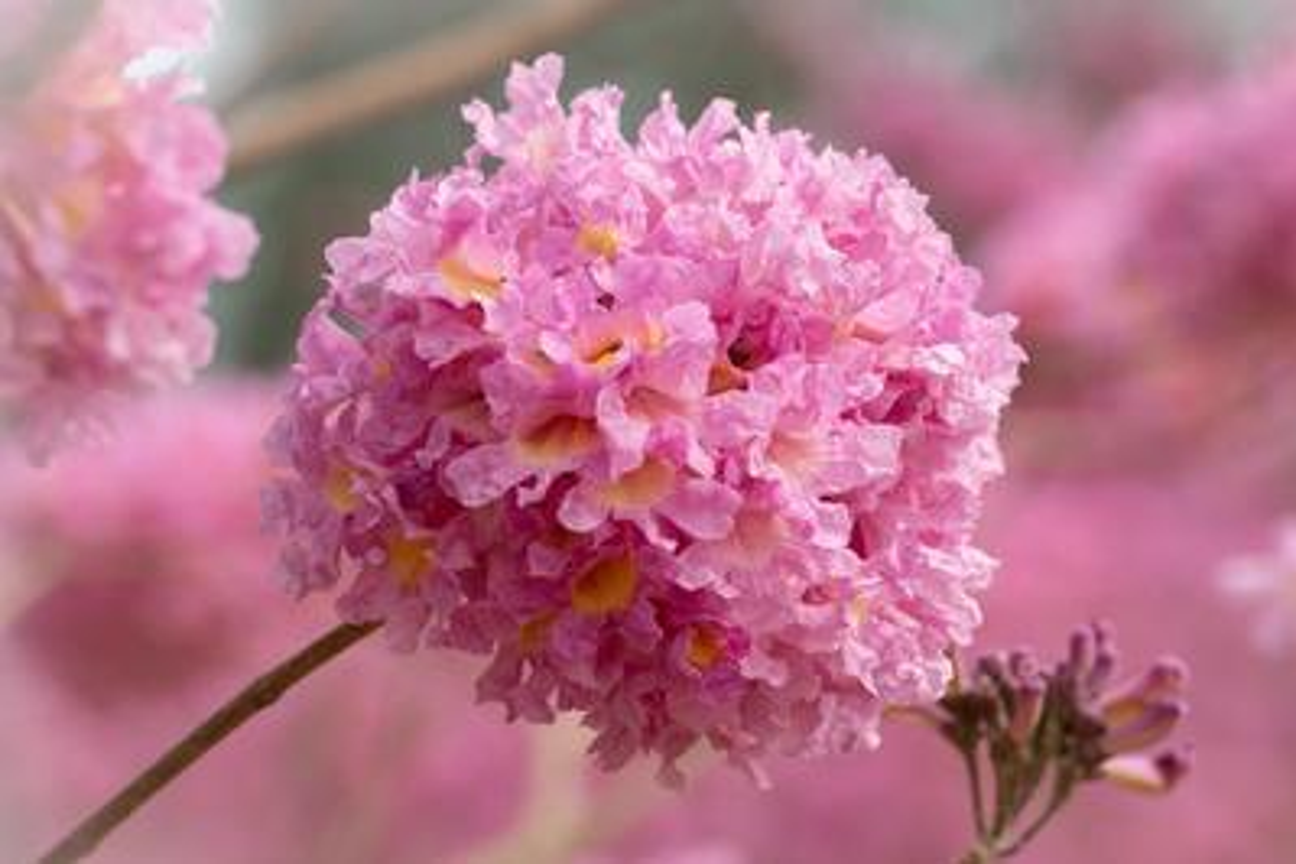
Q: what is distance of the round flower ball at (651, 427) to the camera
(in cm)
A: 99.8 centimeters
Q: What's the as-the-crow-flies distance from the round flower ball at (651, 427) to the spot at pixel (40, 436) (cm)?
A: 22.6 centimeters
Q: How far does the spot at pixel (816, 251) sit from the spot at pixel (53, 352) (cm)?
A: 24.1 centimeters
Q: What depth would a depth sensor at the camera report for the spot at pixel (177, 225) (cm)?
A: 114.7 centimeters
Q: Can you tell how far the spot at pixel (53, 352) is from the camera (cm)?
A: 113.7 centimeters
